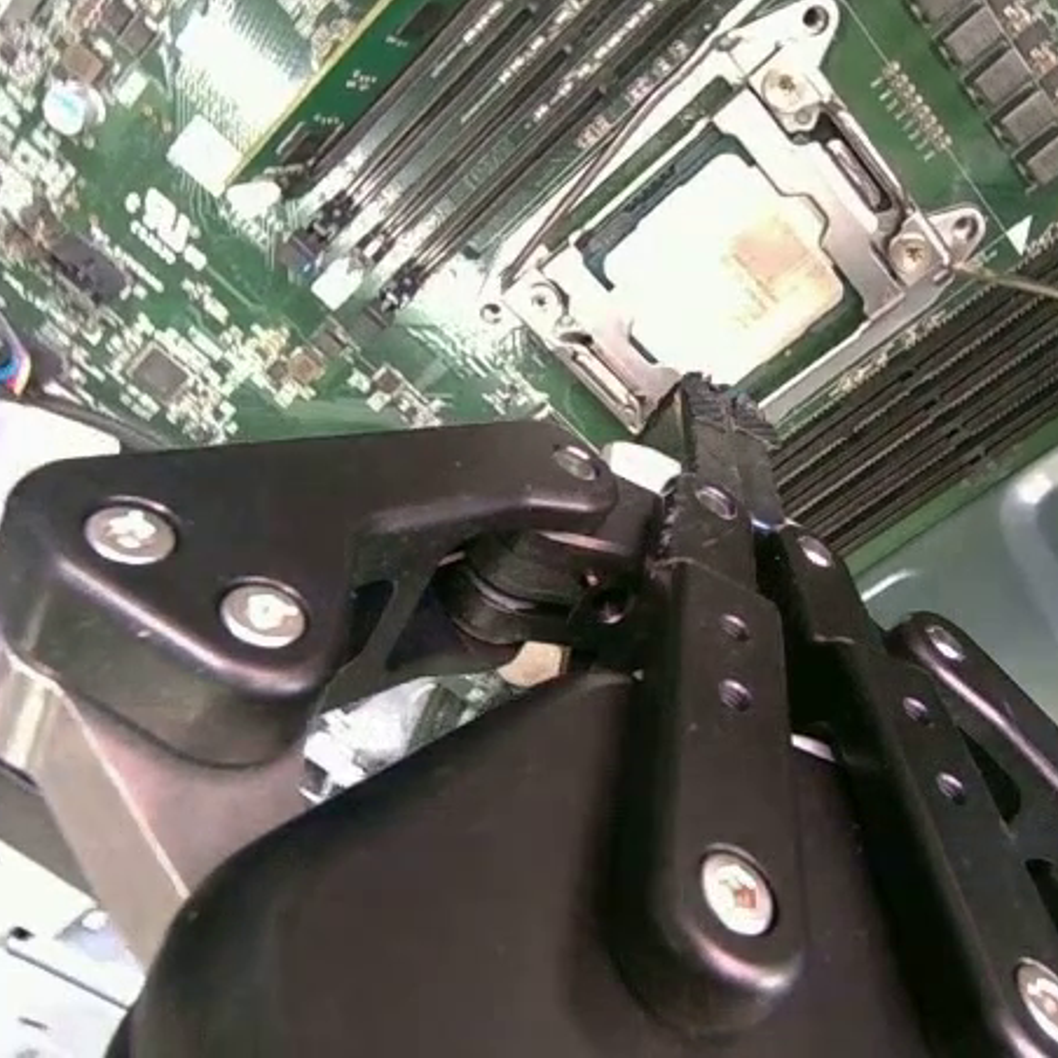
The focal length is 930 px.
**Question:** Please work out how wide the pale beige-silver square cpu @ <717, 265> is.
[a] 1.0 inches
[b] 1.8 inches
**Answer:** [b]

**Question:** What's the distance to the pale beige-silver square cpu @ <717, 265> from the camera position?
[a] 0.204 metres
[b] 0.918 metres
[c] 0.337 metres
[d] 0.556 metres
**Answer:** [a]

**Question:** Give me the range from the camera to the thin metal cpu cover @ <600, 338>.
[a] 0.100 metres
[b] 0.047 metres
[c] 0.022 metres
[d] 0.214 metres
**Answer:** [d]

